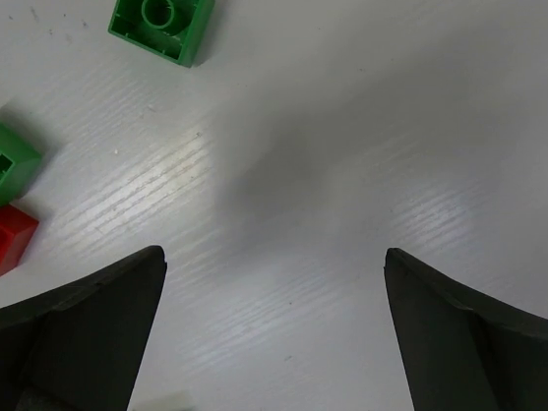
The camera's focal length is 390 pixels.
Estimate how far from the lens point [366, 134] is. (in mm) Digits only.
186
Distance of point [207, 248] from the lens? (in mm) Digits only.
203
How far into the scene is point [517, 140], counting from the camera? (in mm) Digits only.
183
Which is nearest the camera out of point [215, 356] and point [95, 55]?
point [95, 55]
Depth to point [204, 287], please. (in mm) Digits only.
209
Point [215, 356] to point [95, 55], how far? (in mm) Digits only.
168
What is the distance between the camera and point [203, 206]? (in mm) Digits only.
198
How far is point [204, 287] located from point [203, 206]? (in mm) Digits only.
45
